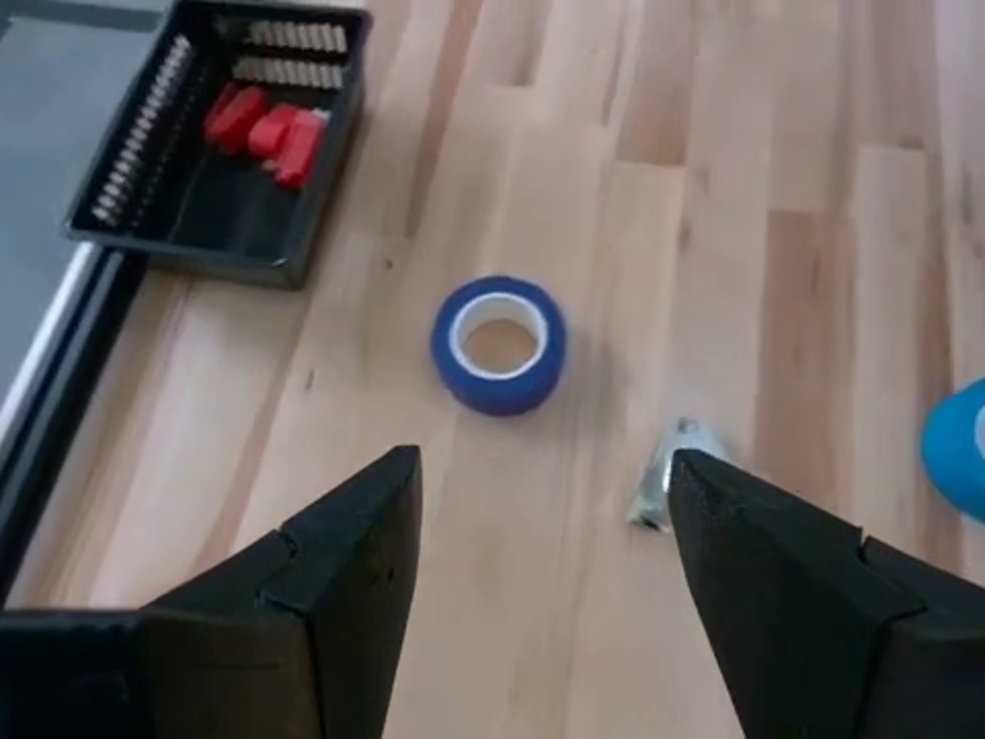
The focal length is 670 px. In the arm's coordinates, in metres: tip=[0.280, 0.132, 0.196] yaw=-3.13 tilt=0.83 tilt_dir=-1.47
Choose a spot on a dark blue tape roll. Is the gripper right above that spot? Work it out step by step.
Dark blue tape roll: at (499, 347)
Going straight down, the gripper lands at: (559, 631)
Gap right in the picture ≈ -0.024 m
Gap up in the picture ≈ 0.129 m
Picture right, in the arm's axes = (cos(yaw), sin(yaw)) = (cos(-3.13), sin(-3.13)) = (-1.000, -0.012)
Picture up, in the arm's axes = (-sin(yaw), cos(yaw)) = (0.012, -1.000)
Move = gap right * picture right + gap up * picture up = -0.024 * (-1.000, -0.012) + 0.129 * (0.012, -1.000) = (0.026, -0.129) m
Goal = tip + move = (0.280, 0.132) + (0.026, -0.129) = (0.306, 0.003) m
Length of the move = sqrt(0.026^2 + (-0.129)^2) = 0.132 m
Lined up (within 0.02 m)? 0.132 >= 0.02, so no
